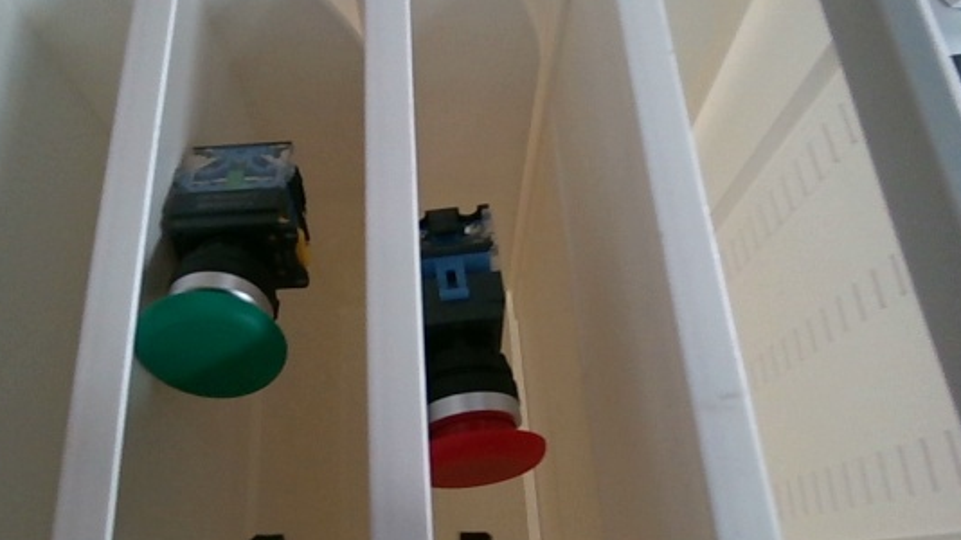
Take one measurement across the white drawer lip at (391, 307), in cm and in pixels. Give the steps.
Actual size ≈ 1.3 cm
Edge pixels: (366, 308), (422, 306)
Size in the image = √((422 − 366)² + (308 − 306)²) = 56 px
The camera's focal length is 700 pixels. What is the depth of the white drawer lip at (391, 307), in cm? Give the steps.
Depth = focal length × actual size / size in the image = 700 × 1.3 / 56 = 16.2 cm
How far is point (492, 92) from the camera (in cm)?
26.8
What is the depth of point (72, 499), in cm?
14.6
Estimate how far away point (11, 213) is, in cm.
22.8
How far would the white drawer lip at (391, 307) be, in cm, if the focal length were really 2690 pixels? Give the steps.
Depth = focal length × actual size / size in the image = 2690 × 1.3 / 56 = 62.4 cm
